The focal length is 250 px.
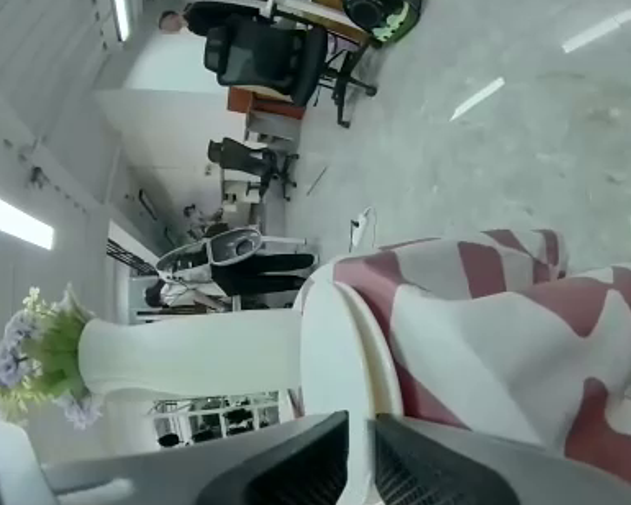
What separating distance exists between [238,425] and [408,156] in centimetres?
330.4

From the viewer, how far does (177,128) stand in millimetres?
3446

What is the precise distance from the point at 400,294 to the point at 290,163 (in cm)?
372.3

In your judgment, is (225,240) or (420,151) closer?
(420,151)

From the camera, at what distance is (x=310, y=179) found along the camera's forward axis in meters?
2.669

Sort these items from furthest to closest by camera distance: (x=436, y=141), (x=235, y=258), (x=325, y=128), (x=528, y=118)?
(x=325, y=128)
(x=235, y=258)
(x=436, y=141)
(x=528, y=118)

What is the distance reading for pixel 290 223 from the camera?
3423 millimetres

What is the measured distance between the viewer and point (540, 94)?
0.510 m

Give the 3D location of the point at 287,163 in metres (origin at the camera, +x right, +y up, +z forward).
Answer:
(-0.414, 1.277, 3.582)

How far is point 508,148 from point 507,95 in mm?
197

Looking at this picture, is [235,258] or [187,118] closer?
[235,258]

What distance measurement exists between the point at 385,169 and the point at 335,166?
2.561ft

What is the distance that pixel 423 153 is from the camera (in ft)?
3.366

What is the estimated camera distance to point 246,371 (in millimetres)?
231

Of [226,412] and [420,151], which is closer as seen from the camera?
[420,151]

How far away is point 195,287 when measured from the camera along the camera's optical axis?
1.978 metres

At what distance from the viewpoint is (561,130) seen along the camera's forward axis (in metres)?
0.459

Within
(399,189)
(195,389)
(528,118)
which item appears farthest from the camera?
(399,189)

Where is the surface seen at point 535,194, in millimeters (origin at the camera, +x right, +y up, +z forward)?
(607, 194, 541)

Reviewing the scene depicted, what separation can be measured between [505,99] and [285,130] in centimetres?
298.2

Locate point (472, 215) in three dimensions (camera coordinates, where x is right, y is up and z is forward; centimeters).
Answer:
(53.5, 14.5, 75.6)

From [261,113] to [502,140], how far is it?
3153mm

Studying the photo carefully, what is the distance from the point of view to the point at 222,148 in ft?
9.600
